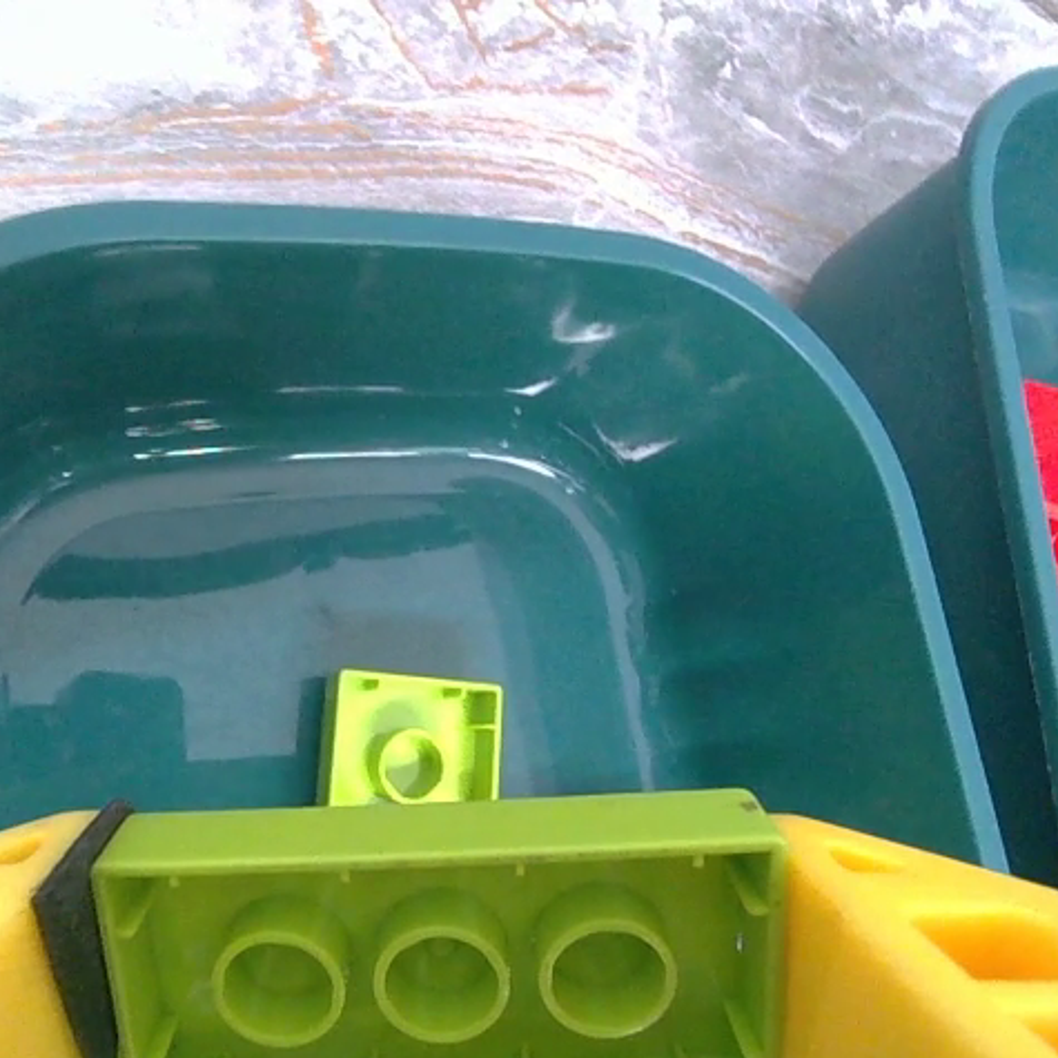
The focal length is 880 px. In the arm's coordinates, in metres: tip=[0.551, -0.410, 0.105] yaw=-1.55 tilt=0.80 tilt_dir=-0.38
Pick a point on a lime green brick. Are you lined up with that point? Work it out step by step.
Lime green brick: at (433, 947)
Going straight down, the gripper lands at: (433, 864)
Gap right in the picture: about -0.005 m
Gap up in the picture: about -0.006 m
Picture right, in the arm's axes = (cos(yaw), sin(yaw)) = (cos(-1.55), sin(-1.55)) = (0.021, -1.000)
Picture up, in the arm's axes = (-sin(yaw), cos(yaw)) = (1.000, 0.021)
Move = gap right * picture right + gap up * picture up = -0.005 * (0.021, -1.000) + (-0.006) * (1.000, 0.021) = (-0.006, 0.005) m
Goal = tip + move = (0.551, -0.410) + (-0.006, 0.005) = (0.545, -0.405) m
Length of the move = sqrt((-0.006)^2 + 0.005^2) = 0.008 m
Lined up (within 0.02 m)? 0.008 < 0.02, so yes
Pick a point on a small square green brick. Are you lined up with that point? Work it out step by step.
Small square green brick: at (410, 742)
Going straight down, the gripper lands at: (433, 864)
Gap right in the picture: about 0.018 m (as if seen from straight overhead; perspective puts the point's pixel left of the landing spot)
Gap up in the picture: about 0.016 m
Picture right, in the arm's axes = (cos(yaw), sin(yaw)) = (cos(-1.55), sin(-1.55)) = (0.021, -1.000)
Picture up, in the arm's axes = (-sin(yaw), cos(yaw)) = (1.000, 0.021)
Move = gap right * picture right + gap up * picture up = 0.018 * (0.021, -1.000) + 0.016 * (1.000, 0.021) = (0.016, -0.018) m
Goal = tip + move = (0.551, -0.410) + (0.016, -0.018) = (0.567, -0.428) m
Length of the move = sqrt(0.016^2 + (-0.018)^2) = 0.024 m
Lined up (within 0.02 m)? 0.024 >= 0.02, so no
